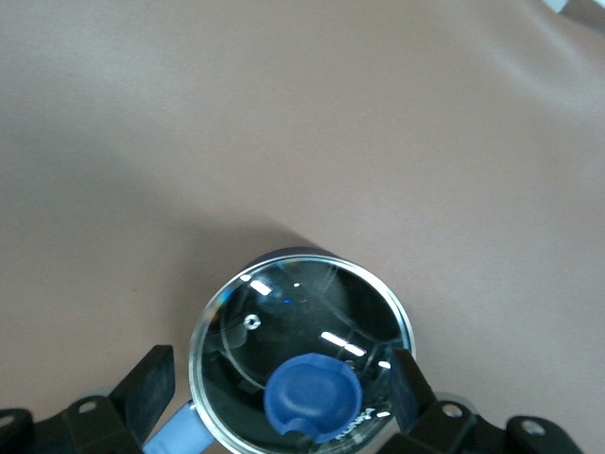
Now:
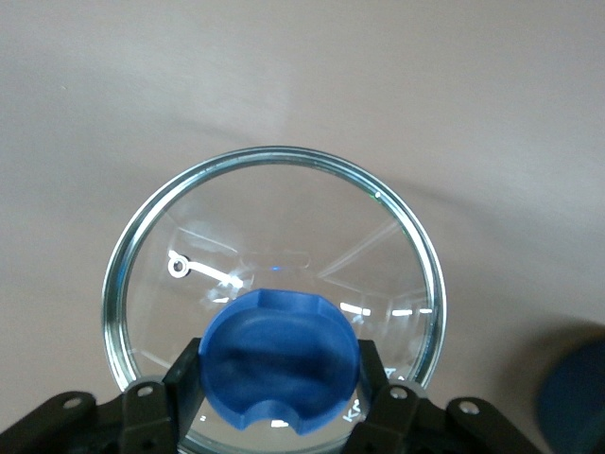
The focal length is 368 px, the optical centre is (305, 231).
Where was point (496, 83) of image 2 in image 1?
out of view
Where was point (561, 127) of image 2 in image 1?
[292, 16]
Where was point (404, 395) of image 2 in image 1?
on the gripper
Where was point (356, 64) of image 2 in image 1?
out of view
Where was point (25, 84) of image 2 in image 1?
out of view
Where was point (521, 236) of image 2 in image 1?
[237, 118]
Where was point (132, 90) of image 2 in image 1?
out of view
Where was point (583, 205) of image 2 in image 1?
[302, 103]
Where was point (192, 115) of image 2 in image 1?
out of view
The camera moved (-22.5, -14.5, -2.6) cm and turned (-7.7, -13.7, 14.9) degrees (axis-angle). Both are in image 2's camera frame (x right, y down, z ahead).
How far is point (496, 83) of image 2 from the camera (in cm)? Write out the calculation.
In image 1: out of view, so can't triangulate
Depth by eye ≈ 32.9 cm
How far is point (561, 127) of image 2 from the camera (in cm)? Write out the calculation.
In image 1: (292, 16)
Lens distortion: small
Without the rotation = (292, 16) rotated by (7.7, 13.7, -14.9) degrees = (315, -56)
Disparity in x = 315 - 561 = -246 px
Pixels from centre = 315 - 305 = 10 px
Depth = (focal length × move right - pixels from centre × move ahead) / disparity = (368 × (-22.5) - 10 × (-2.6)) / (-246) = (-8280 - (-26)) / (-246) = -8254 / (-246) = 33.6 cm
